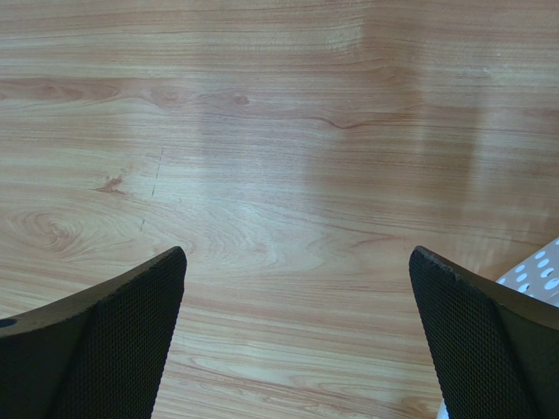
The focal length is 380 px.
Find the distance between the surface at (14,170) and the camera. Use m. Digits only.
Answer:
0.282
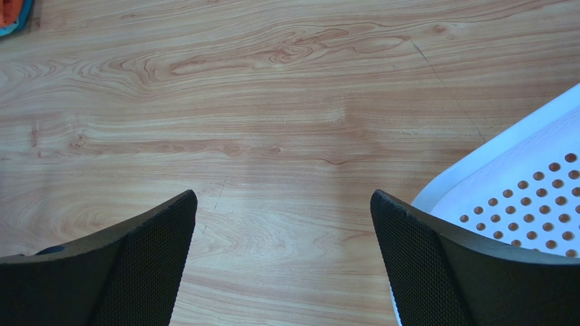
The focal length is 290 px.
Find the distance between the surface at (78,57) and the camera. Use m. Digits only.
Answer:
0.404
